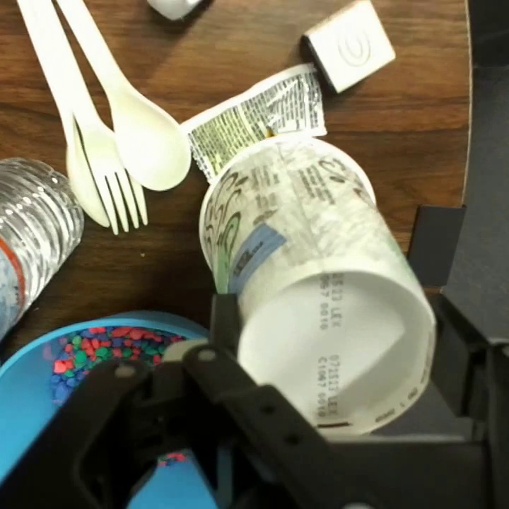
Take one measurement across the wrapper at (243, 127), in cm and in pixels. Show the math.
Physical size: about 7.8 cm
Edge pixels: (191, 149), (321, 95)
Apparent size = sqrt((321 - 191)^2 + (149 - 95)^2) = 141 px
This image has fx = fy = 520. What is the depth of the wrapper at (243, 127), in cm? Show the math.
Depth = focal length * physical size / apparent size = 520 * 7.8 / 141 = 28.8 cm
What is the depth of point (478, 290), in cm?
106.5
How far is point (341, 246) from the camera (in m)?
0.148
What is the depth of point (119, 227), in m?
0.313
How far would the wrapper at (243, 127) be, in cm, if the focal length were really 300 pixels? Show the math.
Depth = focal length * physical size / apparent size = 300 * 7.8 / 141 = 16.6 cm
